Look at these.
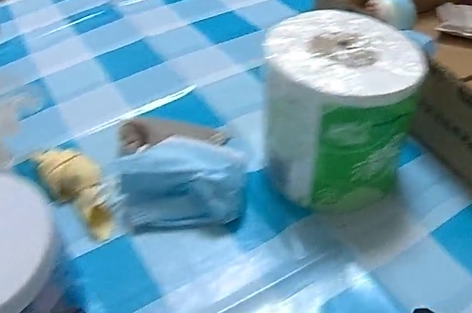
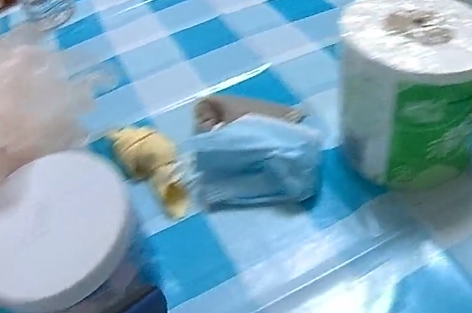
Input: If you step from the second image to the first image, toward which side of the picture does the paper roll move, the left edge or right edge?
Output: Left edge.
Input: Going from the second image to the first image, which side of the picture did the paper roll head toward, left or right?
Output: Left.
